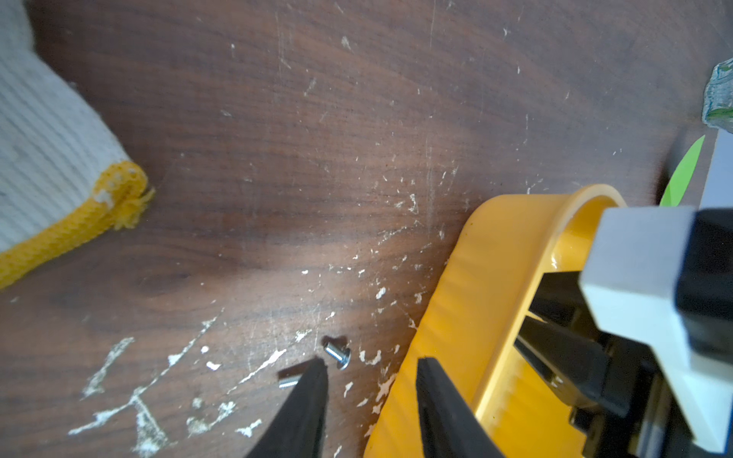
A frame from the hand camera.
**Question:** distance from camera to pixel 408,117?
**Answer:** approx. 0.148m

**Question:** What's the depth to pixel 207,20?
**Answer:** approx. 0.100m

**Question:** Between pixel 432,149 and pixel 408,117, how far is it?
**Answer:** approx. 0.025m

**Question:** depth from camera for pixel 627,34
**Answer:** approx. 0.244m

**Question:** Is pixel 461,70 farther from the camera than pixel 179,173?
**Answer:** yes

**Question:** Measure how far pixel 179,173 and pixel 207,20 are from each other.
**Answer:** approx. 0.057m

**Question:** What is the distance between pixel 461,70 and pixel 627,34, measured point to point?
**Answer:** approx. 0.222m

